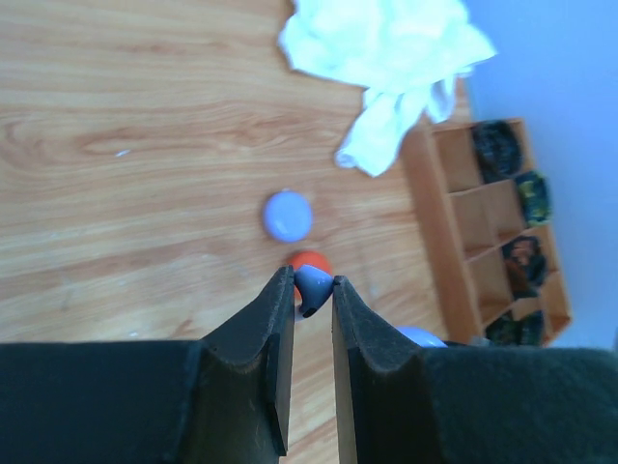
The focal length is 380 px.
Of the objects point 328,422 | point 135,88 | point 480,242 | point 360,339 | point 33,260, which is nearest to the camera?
point 360,339

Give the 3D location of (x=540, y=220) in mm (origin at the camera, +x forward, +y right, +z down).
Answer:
(582, 351, -22)

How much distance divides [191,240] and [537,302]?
49.5 centimetres

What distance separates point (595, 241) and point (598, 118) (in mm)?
184

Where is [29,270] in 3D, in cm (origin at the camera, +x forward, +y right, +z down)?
(25.4, -19.5, 2.4)

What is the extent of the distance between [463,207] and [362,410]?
52.0 cm

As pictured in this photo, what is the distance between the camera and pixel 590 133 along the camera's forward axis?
0.56 metres

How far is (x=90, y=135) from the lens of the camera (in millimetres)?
286

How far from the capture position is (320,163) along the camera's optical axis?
41.3 cm

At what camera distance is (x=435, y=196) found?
0.47 m

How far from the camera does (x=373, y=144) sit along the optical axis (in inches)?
17.59

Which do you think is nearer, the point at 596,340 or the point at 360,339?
the point at 360,339

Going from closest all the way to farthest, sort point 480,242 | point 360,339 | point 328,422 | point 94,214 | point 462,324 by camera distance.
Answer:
1. point 360,339
2. point 94,214
3. point 328,422
4. point 462,324
5. point 480,242

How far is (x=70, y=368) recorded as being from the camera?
0.03 m

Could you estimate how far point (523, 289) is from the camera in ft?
1.65

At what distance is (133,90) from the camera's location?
0.31 metres

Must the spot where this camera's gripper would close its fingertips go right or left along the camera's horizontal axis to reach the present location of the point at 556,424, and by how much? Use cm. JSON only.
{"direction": "right", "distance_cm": 2.0}

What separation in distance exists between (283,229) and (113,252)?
0.468ft

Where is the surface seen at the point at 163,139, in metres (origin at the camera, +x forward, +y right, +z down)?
(0.318, -0.128, -0.081)

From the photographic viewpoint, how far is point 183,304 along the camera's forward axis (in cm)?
31.1

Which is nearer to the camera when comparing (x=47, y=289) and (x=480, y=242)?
(x=47, y=289)

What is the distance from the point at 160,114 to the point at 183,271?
13.4cm

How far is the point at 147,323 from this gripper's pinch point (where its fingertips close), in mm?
200

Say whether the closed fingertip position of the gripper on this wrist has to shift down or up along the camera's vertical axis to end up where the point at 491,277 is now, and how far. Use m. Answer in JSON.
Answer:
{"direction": "down", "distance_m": 0.040}

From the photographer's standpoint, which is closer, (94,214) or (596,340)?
(94,214)

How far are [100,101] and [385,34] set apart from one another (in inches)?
13.18

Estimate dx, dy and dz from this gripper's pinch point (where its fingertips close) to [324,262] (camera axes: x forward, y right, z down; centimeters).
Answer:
(23.1, 1.1, 0.9)
